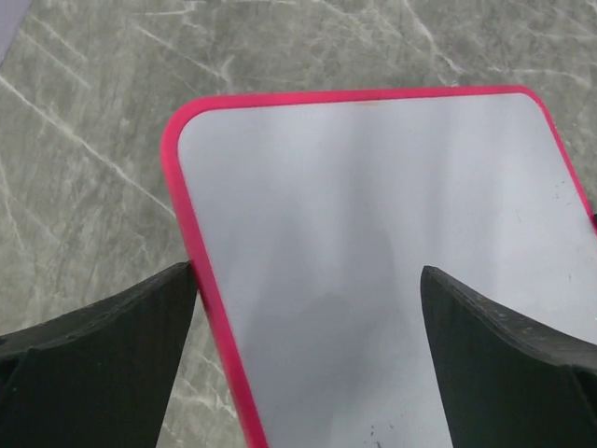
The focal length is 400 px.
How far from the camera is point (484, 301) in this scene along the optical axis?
0.10 meters

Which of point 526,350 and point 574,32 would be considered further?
point 574,32

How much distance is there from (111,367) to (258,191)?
0.09 metres

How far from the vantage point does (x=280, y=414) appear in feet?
0.47

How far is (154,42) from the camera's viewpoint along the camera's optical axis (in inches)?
14.38

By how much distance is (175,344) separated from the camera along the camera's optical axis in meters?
0.13

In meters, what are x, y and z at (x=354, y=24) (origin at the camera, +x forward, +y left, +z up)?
(0.346, -0.048, 0.173)

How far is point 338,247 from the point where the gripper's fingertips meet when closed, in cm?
2.9

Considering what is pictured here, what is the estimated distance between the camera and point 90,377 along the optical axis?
0.09 meters

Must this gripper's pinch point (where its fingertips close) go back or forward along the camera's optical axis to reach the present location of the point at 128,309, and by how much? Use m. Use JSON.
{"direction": "back", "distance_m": 0.047}

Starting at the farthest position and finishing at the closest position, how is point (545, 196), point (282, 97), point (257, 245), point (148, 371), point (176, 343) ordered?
point (545, 196)
point (282, 97)
point (257, 245)
point (176, 343)
point (148, 371)

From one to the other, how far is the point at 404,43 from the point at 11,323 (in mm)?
404

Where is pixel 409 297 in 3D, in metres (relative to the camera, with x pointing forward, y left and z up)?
(0.184, -0.052, -0.034)

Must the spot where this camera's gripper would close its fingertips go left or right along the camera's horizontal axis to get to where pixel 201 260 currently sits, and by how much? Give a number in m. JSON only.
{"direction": "left", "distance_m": 0.038}

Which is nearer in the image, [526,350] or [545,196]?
[526,350]

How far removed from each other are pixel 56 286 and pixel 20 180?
0.10 meters

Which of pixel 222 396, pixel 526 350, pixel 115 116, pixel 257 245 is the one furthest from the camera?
pixel 115 116

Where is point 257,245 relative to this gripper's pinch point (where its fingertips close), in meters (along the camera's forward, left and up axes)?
(0.009, 0.019, 0.010)

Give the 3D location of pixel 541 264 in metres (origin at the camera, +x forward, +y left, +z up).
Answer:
(0.235, -0.148, -0.025)

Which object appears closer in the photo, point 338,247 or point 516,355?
point 516,355

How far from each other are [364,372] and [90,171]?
0.985ft

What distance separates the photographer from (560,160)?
276 mm

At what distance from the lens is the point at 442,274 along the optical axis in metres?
0.13

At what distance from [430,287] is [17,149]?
0.38m

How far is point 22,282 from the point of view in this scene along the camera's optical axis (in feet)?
1.15

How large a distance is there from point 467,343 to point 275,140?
0.371 ft

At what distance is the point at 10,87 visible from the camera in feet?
1.23
